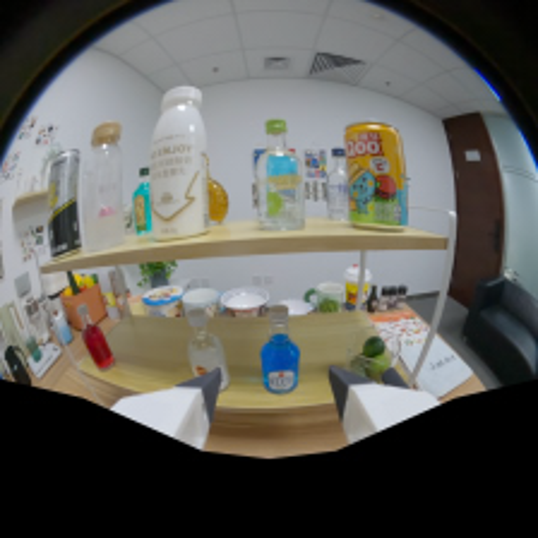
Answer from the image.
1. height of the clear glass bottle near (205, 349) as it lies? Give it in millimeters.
It's 99 millimetres tall.
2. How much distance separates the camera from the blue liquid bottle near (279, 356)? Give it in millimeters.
189 millimetres, roughly.
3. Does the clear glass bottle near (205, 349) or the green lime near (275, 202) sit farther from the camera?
That's the clear glass bottle.
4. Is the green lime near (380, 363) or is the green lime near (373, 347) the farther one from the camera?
The green lime near (373, 347), it's more distant.
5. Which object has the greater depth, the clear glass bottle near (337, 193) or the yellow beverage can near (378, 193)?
I'd go with the clear glass bottle.
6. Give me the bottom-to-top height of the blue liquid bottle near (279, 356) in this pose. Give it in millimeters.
I'd say 98 millimetres.
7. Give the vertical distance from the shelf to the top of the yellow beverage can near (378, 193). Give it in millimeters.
It reaches 257 millimetres.
